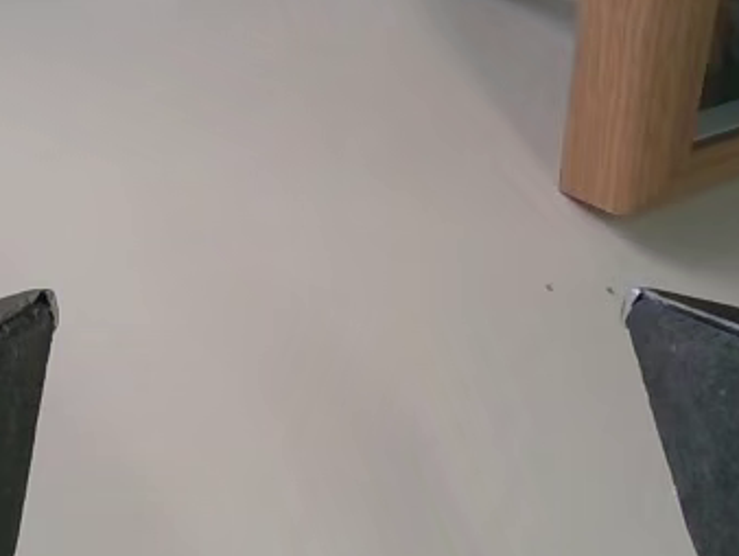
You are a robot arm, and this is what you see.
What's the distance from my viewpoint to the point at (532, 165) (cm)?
That's 22.7cm.
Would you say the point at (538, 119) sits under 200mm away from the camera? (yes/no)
no
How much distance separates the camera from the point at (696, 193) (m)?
The camera is 0.223m from the point at (696, 193).
